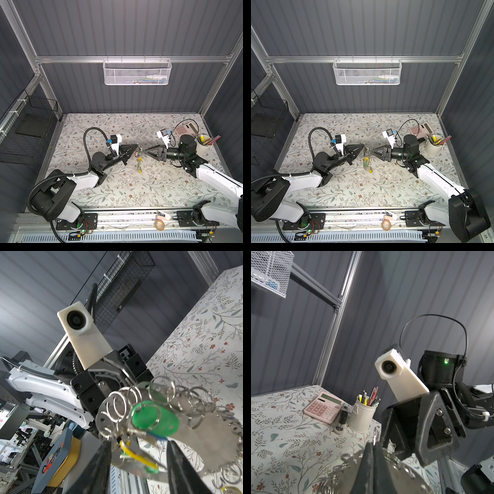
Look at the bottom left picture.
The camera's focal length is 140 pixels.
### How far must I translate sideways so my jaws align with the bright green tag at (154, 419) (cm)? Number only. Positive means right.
1.3

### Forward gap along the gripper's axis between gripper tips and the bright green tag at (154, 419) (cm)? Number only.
1.3

